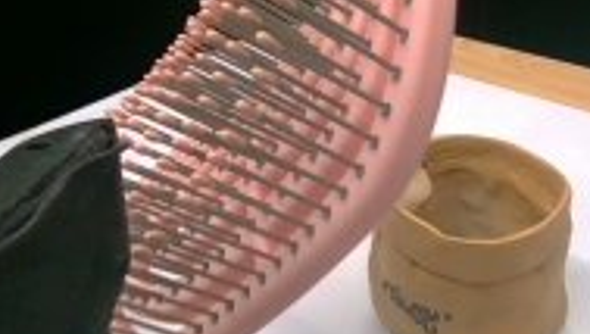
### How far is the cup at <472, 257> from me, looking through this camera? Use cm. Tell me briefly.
Maybe 23.4 cm.

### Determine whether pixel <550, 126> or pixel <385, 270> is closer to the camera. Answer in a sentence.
That's pixel <385, 270>.

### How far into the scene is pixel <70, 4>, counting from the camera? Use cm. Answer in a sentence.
It's about 123.9 cm away.

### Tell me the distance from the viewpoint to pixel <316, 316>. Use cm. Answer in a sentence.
It's roughly 32.3 cm from the lens.

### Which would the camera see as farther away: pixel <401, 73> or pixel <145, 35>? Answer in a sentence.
That's pixel <145, 35>.

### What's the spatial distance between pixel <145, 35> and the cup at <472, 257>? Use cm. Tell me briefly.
Straight line: 119.9 cm.

